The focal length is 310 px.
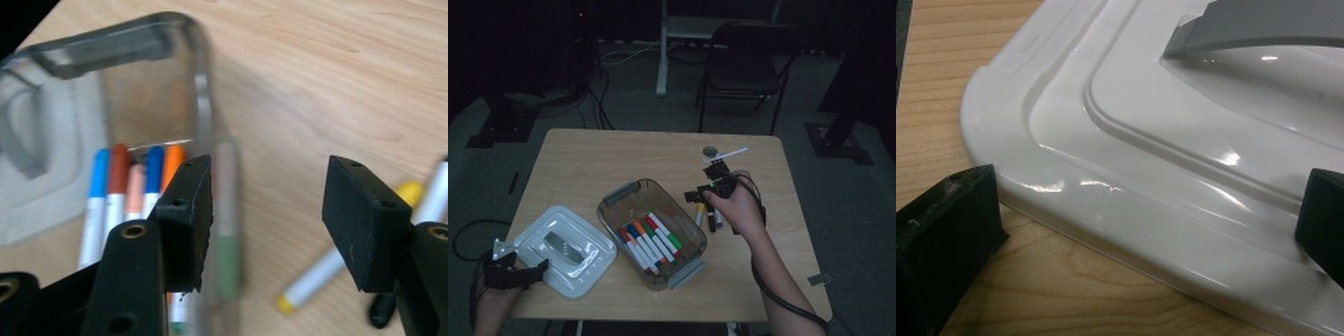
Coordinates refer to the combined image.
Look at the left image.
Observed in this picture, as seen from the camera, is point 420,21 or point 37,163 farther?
point 37,163

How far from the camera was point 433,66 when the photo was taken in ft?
0.82

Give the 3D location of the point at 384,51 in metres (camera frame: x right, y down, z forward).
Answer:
(0.146, -0.107, 0.269)

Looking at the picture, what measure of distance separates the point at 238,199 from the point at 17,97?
28.6 cm

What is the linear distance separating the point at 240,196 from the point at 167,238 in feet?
0.63

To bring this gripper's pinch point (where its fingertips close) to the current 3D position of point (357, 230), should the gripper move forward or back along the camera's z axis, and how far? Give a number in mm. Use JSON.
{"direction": "back", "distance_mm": 33}

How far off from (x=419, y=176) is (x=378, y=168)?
1.16 inches

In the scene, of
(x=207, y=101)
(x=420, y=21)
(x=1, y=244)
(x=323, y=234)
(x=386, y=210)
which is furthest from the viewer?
(x=1, y=244)

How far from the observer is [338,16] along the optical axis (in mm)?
297

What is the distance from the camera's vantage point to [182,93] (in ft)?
1.06

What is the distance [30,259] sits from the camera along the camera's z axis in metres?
0.31

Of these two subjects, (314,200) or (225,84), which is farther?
(225,84)

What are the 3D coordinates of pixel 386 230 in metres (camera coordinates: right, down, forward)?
(0.039, 0.015, 0.071)

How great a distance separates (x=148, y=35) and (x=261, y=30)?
0.17 metres

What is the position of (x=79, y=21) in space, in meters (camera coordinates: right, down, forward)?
(-0.196, -0.198, 0.420)

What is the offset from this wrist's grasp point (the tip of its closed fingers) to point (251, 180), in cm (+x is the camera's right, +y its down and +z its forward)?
(1.0, 0.4, 15.6)

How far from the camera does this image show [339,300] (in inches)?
8.50

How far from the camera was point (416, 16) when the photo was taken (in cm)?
27.0

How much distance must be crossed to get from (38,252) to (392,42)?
0.40 m

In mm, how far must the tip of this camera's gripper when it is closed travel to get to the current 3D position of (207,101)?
61

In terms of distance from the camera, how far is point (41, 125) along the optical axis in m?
0.35

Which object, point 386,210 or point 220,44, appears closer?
point 386,210

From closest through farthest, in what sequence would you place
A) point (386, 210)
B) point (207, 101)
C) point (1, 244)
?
1. point (386, 210)
2. point (207, 101)
3. point (1, 244)

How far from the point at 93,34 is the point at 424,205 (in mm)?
253

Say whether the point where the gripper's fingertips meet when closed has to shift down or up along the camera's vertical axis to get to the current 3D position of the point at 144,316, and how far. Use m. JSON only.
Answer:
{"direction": "down", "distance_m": 0.017}

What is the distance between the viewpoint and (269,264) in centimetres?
23.9

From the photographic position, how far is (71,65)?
0.720 ft
